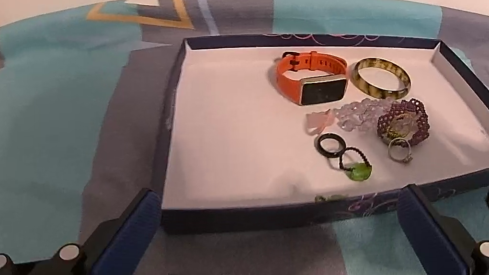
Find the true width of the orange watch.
Approximately 60 millimeters.

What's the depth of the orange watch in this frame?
Approximately 243 millimeters.

